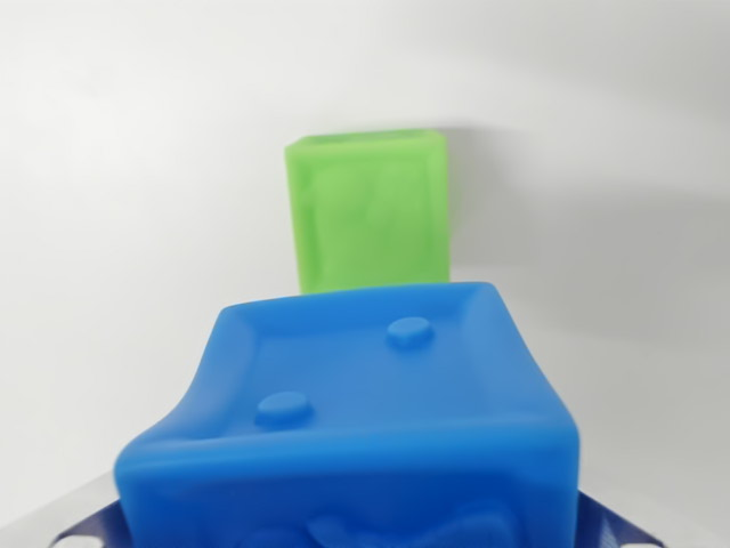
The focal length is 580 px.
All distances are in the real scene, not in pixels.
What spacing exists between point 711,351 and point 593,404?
0.056m

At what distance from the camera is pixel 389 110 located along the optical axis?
0.233 m

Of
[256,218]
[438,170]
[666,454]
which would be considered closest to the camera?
[438,170]

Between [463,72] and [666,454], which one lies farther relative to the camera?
[666,454]

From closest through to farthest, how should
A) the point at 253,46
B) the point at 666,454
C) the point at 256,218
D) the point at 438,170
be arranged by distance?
the point at 438,170
the point at 253,46
the point at 256,218
the point at 666,454

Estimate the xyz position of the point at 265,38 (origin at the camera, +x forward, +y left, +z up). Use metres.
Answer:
(0.225, 0.042, 0.092)

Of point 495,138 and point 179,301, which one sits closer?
point 495,138

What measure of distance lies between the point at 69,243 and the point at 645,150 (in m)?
0.244

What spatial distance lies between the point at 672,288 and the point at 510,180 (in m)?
0.087

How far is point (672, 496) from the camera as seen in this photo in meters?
0.284

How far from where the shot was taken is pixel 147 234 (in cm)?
24.8

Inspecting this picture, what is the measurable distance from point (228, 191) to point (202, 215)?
0.051 feet

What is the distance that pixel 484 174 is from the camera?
240mm

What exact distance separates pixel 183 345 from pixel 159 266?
3.8 centimetres

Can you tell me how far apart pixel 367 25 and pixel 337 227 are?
8.5cm

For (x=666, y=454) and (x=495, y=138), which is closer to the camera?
(x=495, y=138)

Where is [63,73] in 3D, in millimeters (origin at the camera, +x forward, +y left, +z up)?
(229, 122, 80)

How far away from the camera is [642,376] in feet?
0.872

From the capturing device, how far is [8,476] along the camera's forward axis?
28.4 centimetres

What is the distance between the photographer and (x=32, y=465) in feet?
0.926

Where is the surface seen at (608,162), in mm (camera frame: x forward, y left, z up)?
(238, -96, 46)

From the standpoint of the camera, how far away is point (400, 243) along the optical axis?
19.8cm

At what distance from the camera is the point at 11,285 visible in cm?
25.5
